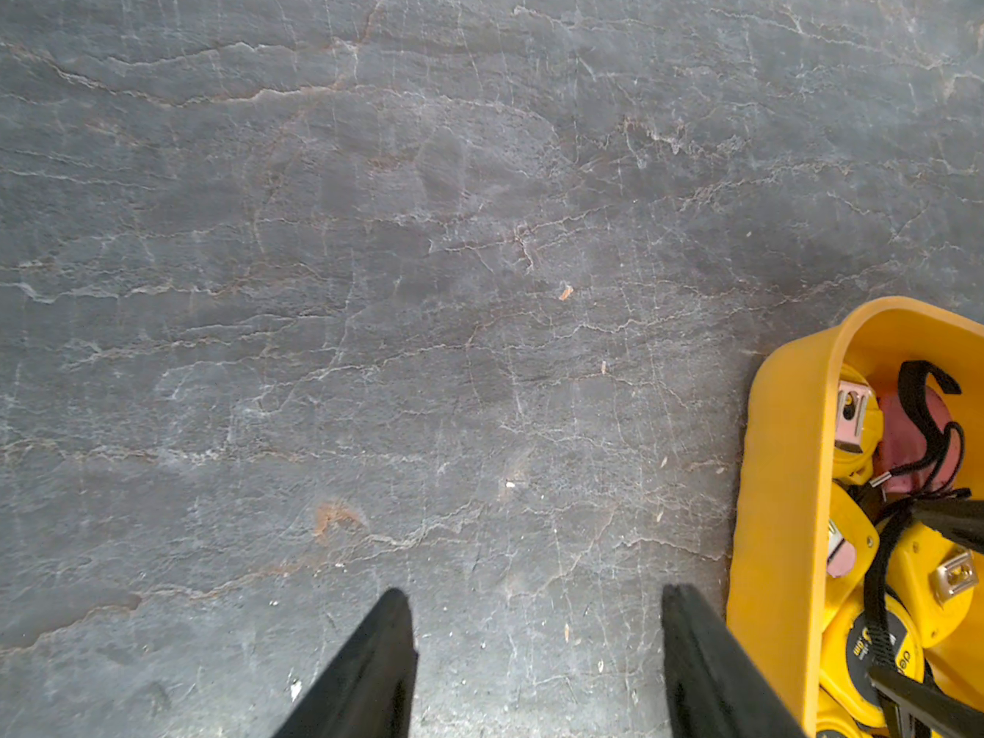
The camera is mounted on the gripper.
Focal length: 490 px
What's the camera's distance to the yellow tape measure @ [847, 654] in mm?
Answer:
227 mm
